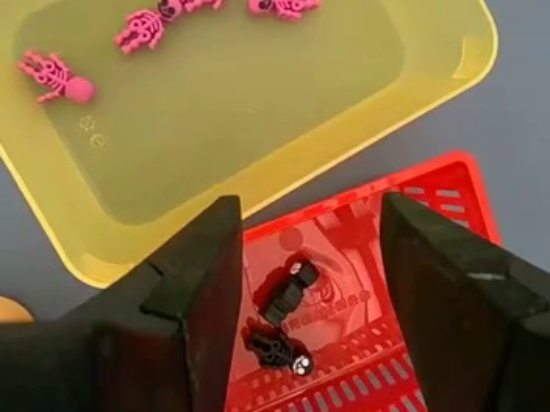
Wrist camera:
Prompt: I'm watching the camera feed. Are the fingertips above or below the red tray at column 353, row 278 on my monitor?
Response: above

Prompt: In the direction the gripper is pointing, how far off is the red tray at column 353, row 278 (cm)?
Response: approx. 12.2 centimetres

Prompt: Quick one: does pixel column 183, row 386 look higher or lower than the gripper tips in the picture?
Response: lower

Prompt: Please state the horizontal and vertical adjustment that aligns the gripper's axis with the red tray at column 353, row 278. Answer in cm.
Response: right 3.7 centimetres, down 10.2 centimetres

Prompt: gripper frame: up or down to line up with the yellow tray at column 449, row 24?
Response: up

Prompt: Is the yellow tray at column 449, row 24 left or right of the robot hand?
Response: right

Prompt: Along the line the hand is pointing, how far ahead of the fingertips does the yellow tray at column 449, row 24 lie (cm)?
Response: approx. 13.0 centimetres

